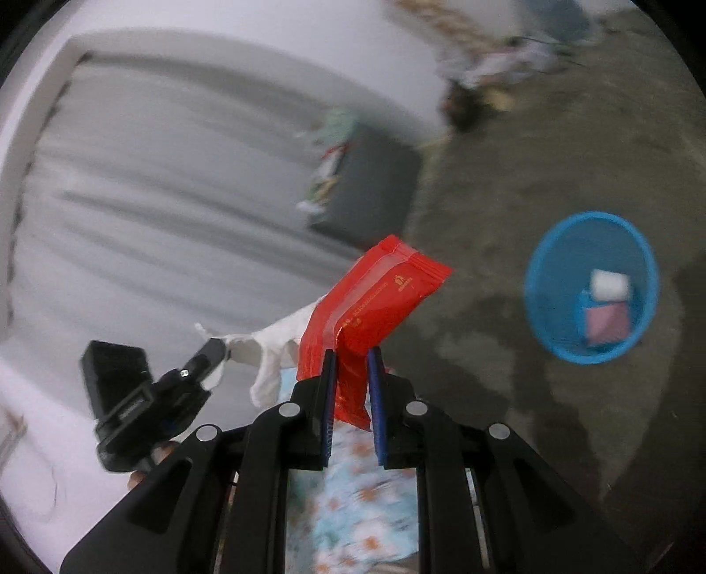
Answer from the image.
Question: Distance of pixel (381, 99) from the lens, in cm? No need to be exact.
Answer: 103 centimetres

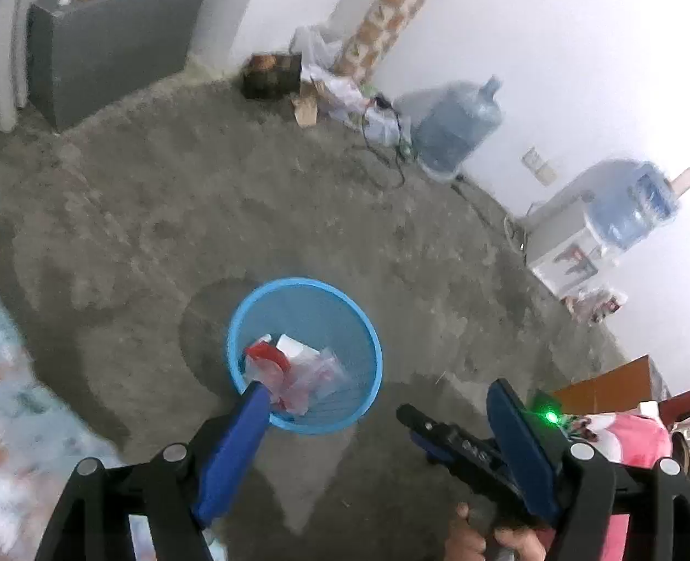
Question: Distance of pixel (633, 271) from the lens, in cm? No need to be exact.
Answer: 118 centimetres

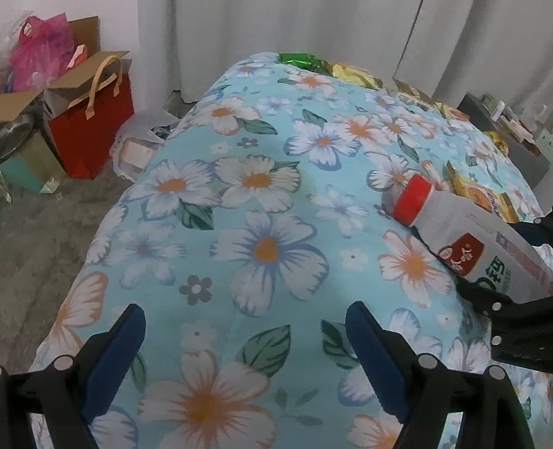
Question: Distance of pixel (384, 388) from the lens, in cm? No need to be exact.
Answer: 7 centimetres

